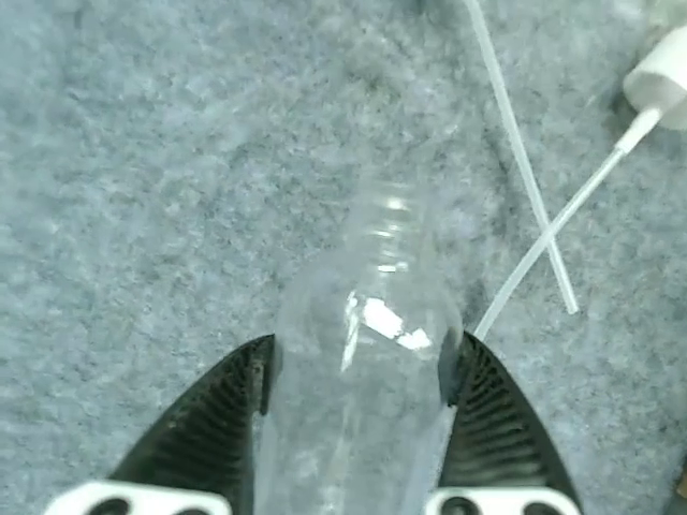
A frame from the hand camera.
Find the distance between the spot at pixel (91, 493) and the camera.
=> about 69 mm
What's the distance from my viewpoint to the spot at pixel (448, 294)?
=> about 147 mm
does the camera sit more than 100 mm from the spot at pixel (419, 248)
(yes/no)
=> yes
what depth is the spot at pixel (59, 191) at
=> about 140 mm
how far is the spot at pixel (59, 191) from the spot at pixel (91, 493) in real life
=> about 100 mm
